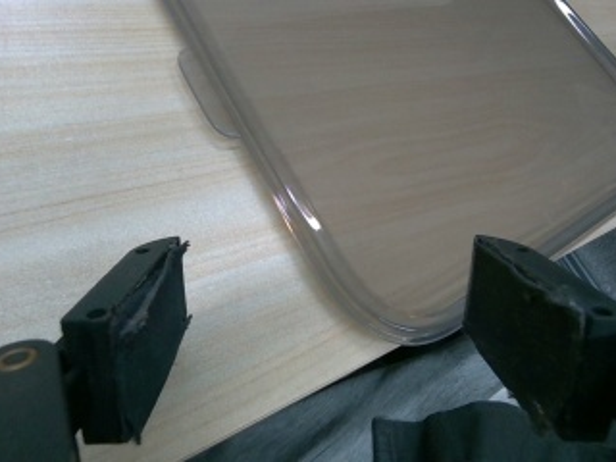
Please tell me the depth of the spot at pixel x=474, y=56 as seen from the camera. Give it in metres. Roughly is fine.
That's 0.25 metres.
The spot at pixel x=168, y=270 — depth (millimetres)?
Close to 82 millimetres.
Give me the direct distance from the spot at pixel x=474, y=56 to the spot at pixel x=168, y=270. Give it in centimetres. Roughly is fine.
~24 centimetres
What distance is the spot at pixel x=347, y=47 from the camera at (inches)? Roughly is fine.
Maybe 8 inches.
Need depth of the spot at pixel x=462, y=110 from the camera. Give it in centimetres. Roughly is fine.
Close to 22 centimetres.
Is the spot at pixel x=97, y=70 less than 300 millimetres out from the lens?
yes
